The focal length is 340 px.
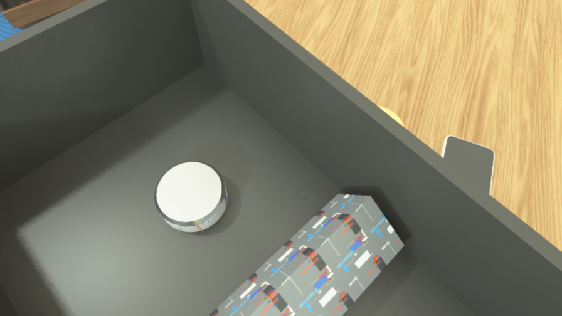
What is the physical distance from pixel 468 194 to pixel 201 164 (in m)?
0.29

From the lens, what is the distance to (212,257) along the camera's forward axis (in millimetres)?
409

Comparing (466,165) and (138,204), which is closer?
(138,204)

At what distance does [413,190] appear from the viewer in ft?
1.08

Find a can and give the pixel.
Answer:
[190, 196]

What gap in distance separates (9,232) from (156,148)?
0.648ft

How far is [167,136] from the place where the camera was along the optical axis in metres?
0.48

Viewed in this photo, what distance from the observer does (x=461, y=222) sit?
30.4 centimetres

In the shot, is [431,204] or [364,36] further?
[364,36]

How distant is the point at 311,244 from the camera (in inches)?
13.50

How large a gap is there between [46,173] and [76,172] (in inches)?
1.49

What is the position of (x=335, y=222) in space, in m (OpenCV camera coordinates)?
(0.056, 0.067, 0.354)

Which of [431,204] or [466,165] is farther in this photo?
[466,165]

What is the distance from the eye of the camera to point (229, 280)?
1.304 ft

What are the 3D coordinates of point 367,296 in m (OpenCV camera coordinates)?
(0.101, 0.161, 0.395)

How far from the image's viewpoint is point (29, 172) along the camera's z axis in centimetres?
44.7

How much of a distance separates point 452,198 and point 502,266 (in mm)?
76

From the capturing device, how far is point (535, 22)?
0.63m
